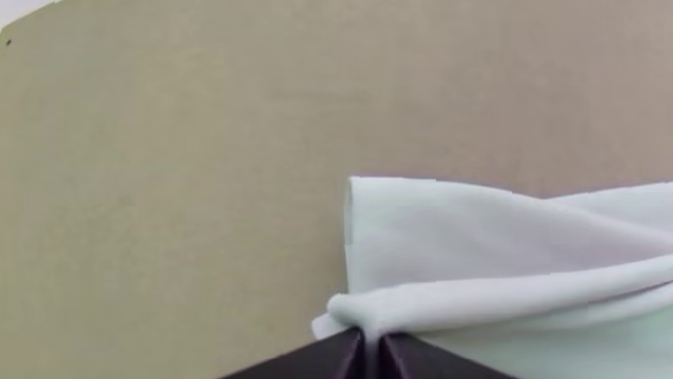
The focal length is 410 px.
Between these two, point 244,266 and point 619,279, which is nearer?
point 619,279

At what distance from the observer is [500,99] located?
0.226 metres

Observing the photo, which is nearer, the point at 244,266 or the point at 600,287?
the point at 600,287

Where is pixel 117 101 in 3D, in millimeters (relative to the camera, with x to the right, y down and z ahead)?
(-144, -60, 238)

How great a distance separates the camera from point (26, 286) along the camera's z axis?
21.0 centimetres

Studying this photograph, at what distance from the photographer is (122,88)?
9.49 inches

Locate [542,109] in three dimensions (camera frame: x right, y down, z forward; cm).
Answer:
(12.3, -5.1, 22.4)

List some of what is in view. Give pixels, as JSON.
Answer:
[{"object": "shirt", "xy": [587, 306]}]

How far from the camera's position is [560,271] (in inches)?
7.04

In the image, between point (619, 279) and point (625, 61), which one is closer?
point (619, 279)

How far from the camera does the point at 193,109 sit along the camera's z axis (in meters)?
0.233

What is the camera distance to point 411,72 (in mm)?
232

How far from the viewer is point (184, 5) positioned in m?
0.257

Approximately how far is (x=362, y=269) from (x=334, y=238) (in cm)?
3.3

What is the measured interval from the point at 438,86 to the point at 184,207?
6.29 inches

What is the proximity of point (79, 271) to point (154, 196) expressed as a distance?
0.068m

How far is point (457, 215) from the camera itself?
7.04 inches

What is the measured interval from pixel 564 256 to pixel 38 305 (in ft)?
1.015
